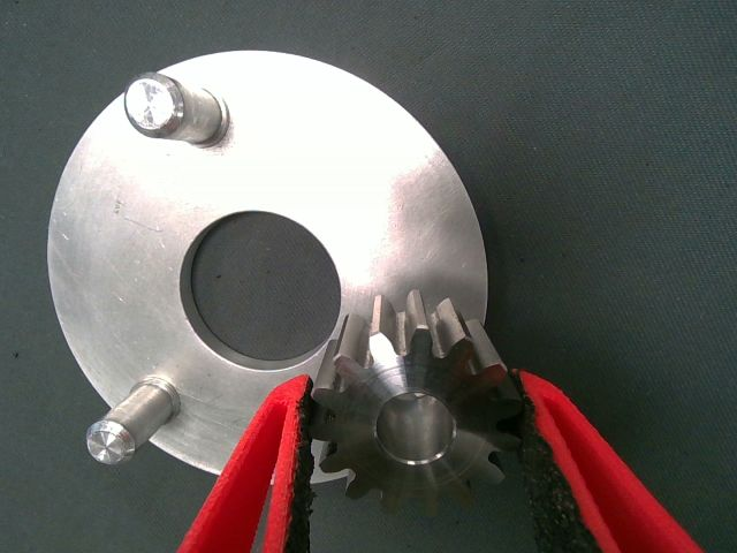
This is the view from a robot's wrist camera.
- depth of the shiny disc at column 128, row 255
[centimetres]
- 13.1 centimetres.
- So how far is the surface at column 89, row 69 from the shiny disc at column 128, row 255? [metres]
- 0.054 metres.
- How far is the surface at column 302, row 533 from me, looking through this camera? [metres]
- 0.065 metres.
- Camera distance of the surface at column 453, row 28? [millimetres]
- 117 millimetres.
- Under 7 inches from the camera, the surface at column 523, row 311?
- Yep.
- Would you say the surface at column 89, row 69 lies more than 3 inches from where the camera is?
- Yep.
